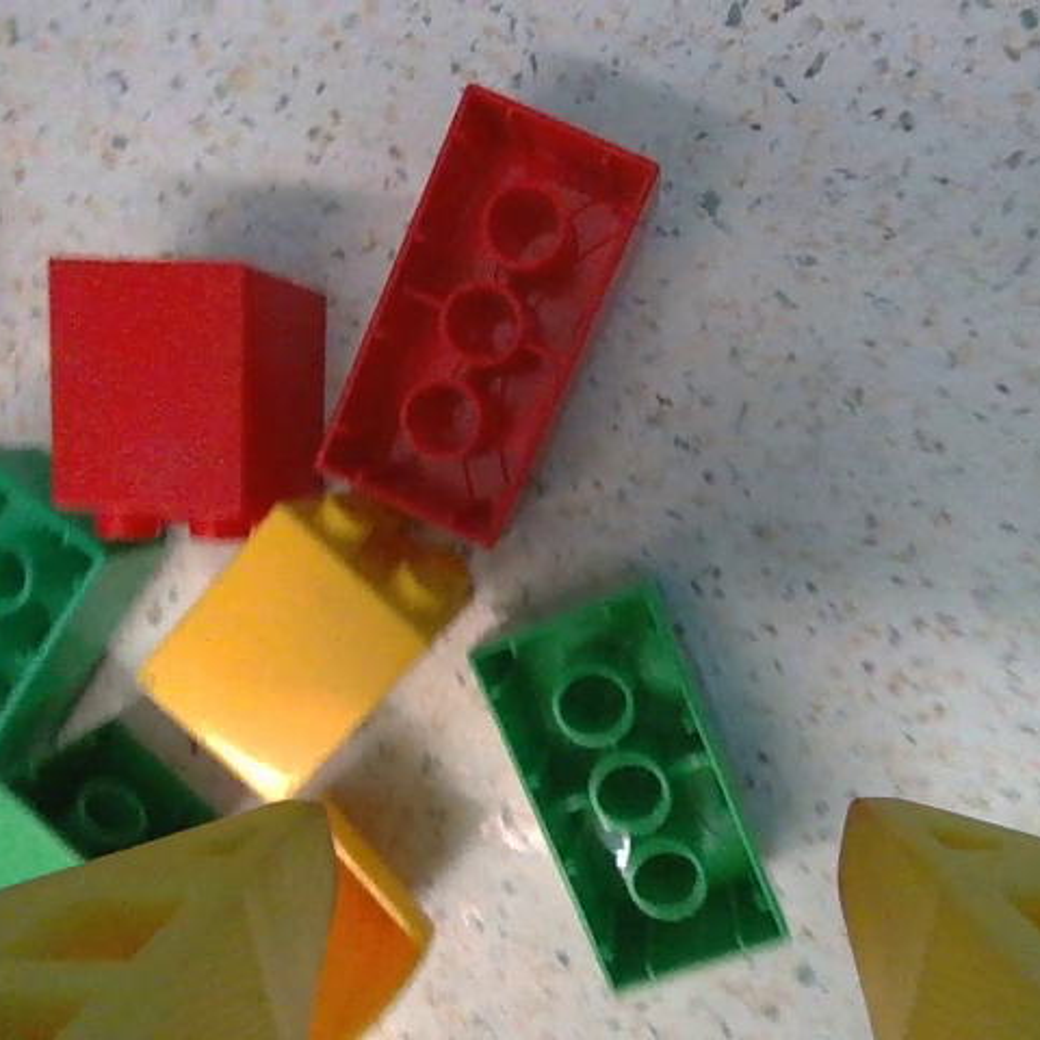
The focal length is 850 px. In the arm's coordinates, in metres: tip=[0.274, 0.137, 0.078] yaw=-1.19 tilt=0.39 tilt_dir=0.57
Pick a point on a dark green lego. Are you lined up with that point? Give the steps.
Dark green lego: at (629, 783)
Going straight down, the gripper lands at: (606, 722)
Offset right in the image ≈ 0.004 m
Offset up in the image ≈ -0.012 m
Image right, in the arm's axes = (cos(yaw), sin(yaw)) = (cos(-1.19), sin(-1.19)) = (0.372, -0.928)
Image up, in the arm's axes = (-sin(yaw), cos(yaw)) = (0.928, 0.372)
Move = offset right * image right + offset up * image up = 0.004 * (0.372, -0.928) + (-0.012) * (0.928, 0.372) = (-0.010, -0.008) m
Goal = tip + move = (0.274, 0.137) + (-0.010, -0.008) = (0.264, 0.129) m
Distance to move = sqrt((-0.010)^2 + (-0.008)^2) = 0.013 m
Lined up (within 0.02 m)? 0.013 < 0.02, so yes
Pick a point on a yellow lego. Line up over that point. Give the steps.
Yellow lego: at (300, 638)
Going straight down, the gripper lands at: (606, 722)
Offset right in the image ≈ -0.046 m
Offset up in the image ≈ 0.016 m
Image right, in the arm's axes = (cos(yaw), sin(yaw)) = (cos(-1.19), sin(-1.19)) = (0.372, -0.928)
Image up, in the arm's axes = (-sin(yaw), cos(yaw)) = (0.928, 0.372)
Move = offset right * image right + offset up * image up = -0.046 * (0.372, -0.928) + 0.016 * (0.928, 0.372) = (-0.002, 0.049) m
Goal = tip + move = (0.274, 0.137) + (-0.002, 0.049) = (0.272, 0.186) m
Distance to move = sqrt((-0.002)^2 + 0.049^2) = 0.049 m
Lined up before the move (within 0.02 m)? 0.049 >= 0.02, so no
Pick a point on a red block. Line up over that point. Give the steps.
Red block: at (183, 391)
Going straight down, the gripper lands at: (606, 722)
Offset right in the image ≈ -0.062 m
Offset up in the image ≈ 0.054 m
Image right, in the arm's axes = (cos(yaw), sin(yaw)) = (cos(-1.19), sin(-1.19)) = (0.372, -0.928)
Image up, in the arm's axes = (-sin(yaw), cos(yaw)) = (0.928, 0.372)
Move = offset right * image right + offset up * image up = -0.062 * (0.372, -0.928) + 0.054 * (0.928, 0.372) = (0.027, 0.078) m
Goal = tip + move = (0.274, 0.137) + (0.027, 0.078) = (0.301, 0.215) m
Distance to move = sqrt(0.027^2 + 0.078^2) = 0.083 m
Lined up before the move (within 0.02 m)? 0.083 >= 0.02, so no
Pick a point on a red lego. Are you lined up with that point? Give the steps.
Red lego: at (488, 315)
Going straight down, the gripper lands at: (606, 722)
Offset right in the image ≈ -0.019 m
Offset up in the image ≈ 0.067 m
Image right, in the arm's axes = (cos(yaw), sin(yaw)) = (cos(-1.19), sin(-1.19)) = (0.372, -0.928)
Image up, in the arm's axes = (-sin(yaw), cos(yaw)) = (0.928, 0.372)
Move = offset right * image right + offset up * image up = -0.019 * (0.372, -0.928) + 0.067 * (0.928, 0.372) = (0.055, 0.043) m
Goal = tip + move = (0.274, 0.137) + (0.055, 0.043) = (0.329, 0.180) m
Distance to move = sqrt(0.055^2 + 0.043^2) = 0.070 m
Lined up (within 0.02 m)? 0.070 >= 0.02, so no
